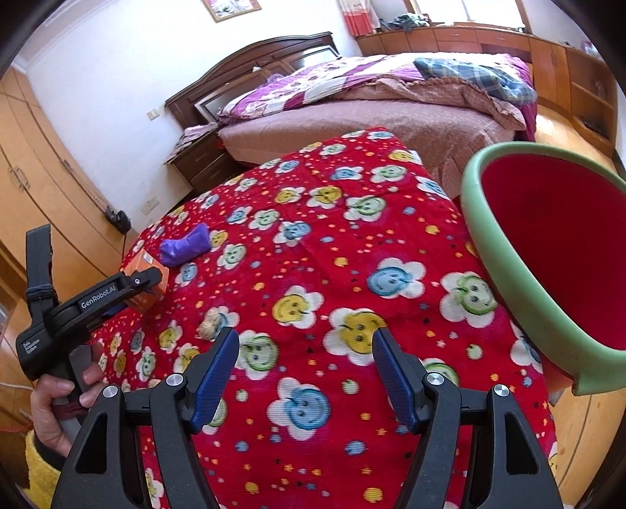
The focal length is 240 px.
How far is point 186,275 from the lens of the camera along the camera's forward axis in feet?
0.888

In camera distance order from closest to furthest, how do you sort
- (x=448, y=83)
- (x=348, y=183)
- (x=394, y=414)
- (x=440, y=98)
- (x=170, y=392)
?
(x=170, y=392), (x=394, y=414), (x=348, y=183), (x=448, y=83), (x=440, y=98)

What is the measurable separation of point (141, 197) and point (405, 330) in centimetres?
227.3

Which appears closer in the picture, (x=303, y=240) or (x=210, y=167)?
(x=303, y=240)

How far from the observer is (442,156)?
0.528 m

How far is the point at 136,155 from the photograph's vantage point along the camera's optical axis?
4.948 feet

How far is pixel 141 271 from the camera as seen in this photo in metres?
0.209

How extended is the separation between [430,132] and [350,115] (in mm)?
337

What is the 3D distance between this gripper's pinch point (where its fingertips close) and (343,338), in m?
0.026

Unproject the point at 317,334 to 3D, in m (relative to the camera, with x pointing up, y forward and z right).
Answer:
(-0.043, 0.152, 0.007)

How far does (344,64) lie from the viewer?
156.7 cm

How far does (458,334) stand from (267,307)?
5.36 inches

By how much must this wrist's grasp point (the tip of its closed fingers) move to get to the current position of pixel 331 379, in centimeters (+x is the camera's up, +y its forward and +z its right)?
(-2.9, 0.1, 1.3)

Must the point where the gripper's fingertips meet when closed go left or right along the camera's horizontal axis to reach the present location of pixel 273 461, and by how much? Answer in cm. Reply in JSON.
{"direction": "left", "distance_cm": 2.2}

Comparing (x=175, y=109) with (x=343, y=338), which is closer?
(x=343, y=338)

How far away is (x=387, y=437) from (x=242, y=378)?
104 mm

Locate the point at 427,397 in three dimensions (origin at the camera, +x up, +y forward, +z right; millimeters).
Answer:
(-45, 68, 41)

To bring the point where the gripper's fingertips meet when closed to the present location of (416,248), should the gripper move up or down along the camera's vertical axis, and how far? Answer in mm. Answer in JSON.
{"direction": "up", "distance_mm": 50}

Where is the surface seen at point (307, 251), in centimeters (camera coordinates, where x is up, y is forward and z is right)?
(1.4, 20.6, 0.0)

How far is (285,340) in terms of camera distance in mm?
159

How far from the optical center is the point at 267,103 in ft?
4.483

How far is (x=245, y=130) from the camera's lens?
51.41 inches

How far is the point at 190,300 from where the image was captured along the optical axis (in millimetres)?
236

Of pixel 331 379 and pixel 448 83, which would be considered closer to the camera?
pixel 331 379

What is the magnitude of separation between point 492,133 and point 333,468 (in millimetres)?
687

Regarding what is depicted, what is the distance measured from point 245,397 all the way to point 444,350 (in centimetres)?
12.8

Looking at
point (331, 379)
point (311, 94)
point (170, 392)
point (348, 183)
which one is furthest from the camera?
point (311, 94)
